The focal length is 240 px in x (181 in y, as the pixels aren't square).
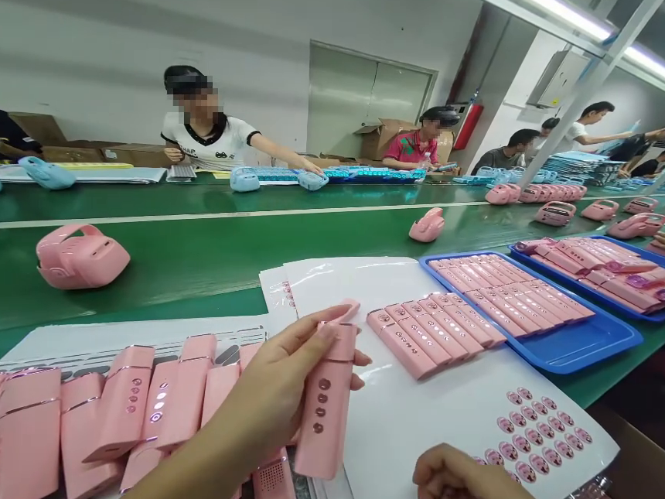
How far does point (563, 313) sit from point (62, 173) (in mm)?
1473

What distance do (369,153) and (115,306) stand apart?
344.1 centimetres

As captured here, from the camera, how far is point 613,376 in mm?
342

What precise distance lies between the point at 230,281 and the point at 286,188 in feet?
2.771

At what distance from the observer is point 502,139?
297.5 cm

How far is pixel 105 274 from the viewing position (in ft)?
1.378

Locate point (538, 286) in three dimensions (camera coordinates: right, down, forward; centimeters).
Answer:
(44.7, 10.6, 49.1)

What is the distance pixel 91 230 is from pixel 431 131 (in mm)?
1898

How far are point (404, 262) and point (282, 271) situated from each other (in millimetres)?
260

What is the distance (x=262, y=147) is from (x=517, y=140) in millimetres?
2132

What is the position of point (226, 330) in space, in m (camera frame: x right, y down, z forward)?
(-0.150, 0.153, 0.355)

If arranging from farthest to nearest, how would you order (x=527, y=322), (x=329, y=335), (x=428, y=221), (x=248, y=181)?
(x=248, y=181) > (x=428, y=221) > (x=527, y=322) > (x=329, y=335)

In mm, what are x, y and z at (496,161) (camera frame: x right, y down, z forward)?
(1686, -1190, 2332)

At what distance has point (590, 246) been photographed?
0.582m

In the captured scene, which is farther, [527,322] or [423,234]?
[423,234]

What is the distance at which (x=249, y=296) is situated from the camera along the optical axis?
43.3 cm

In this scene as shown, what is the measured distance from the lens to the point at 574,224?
122.2 cm

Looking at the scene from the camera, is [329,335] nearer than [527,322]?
Yes

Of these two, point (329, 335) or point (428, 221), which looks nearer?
point (329, 335)

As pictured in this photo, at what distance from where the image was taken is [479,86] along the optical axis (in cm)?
277.0

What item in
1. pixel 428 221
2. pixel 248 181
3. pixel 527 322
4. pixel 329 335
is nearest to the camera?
pixel 329 335

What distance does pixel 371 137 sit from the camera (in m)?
3.179

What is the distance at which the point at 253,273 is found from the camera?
488 millimetres
